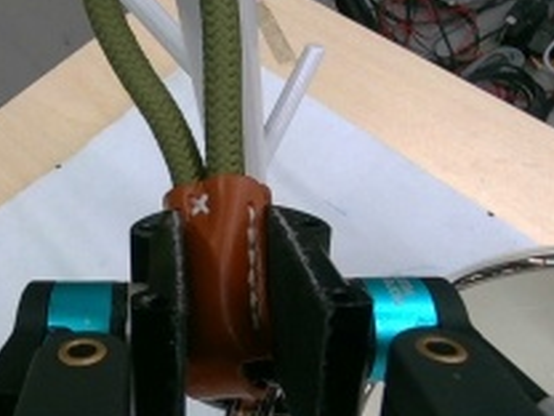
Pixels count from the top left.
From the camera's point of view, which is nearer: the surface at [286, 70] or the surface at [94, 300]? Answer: the surface at [94, 300]
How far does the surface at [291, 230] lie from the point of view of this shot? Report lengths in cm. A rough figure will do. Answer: 9 cm
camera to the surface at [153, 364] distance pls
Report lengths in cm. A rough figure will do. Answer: 7 cm
